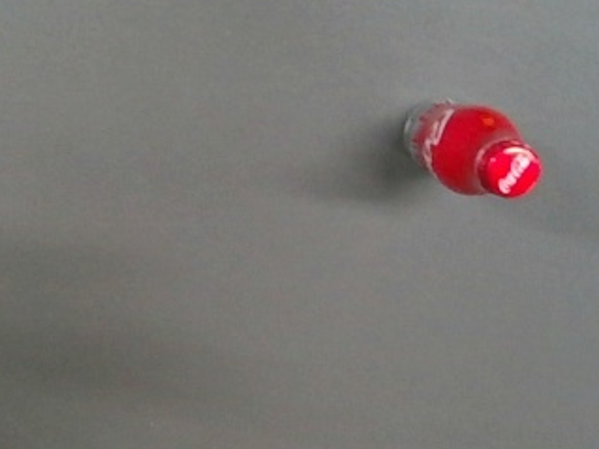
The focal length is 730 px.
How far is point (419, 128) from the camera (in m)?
0.47
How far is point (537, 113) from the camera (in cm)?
51.1
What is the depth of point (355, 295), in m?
0.56
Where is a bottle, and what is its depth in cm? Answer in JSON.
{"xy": [466, 145], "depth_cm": 38.3}
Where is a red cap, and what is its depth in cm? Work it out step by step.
Location: (511, 166)
Opposite edges: (479, 170), (541, 170)
Span in the image = 541 - 479 = 62 px
Physical span ≈ 2.9 cm
Depth = focal length · physical span / span in the image = 730 · 2.9 / 62 = 34.1 cm
